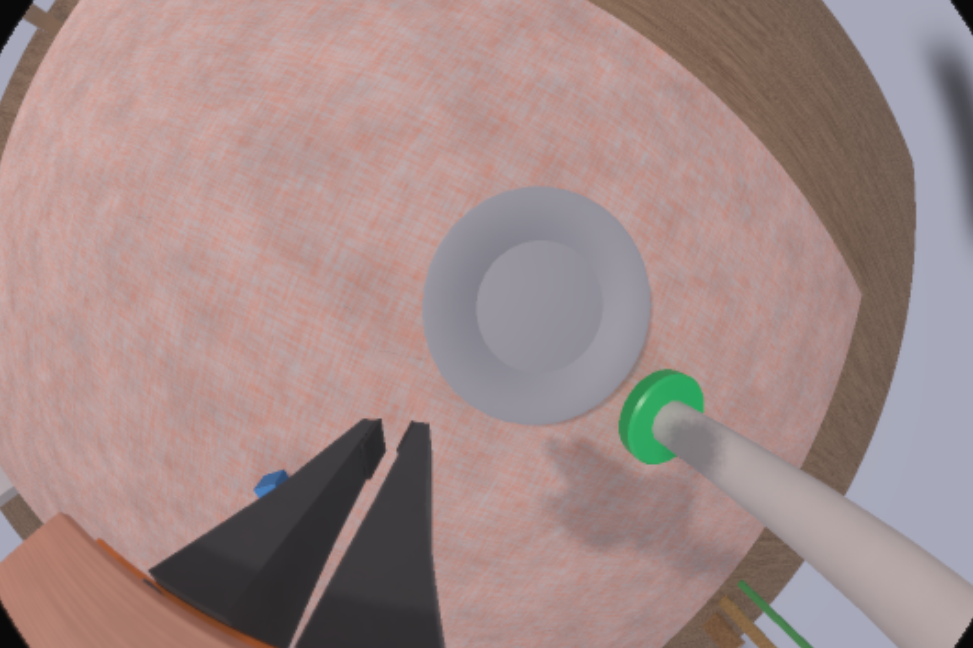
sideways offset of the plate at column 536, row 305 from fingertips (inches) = right by 2.4
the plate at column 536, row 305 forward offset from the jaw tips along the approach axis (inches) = 5.9
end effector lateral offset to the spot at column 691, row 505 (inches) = right by 10.4
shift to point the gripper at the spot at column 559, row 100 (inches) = right by 3.2 / up by 7.5
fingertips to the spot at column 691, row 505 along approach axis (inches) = 7.0
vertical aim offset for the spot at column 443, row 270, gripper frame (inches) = up by 1.9
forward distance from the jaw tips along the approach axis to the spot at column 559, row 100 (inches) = 6.8
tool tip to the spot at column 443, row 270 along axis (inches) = 5.1
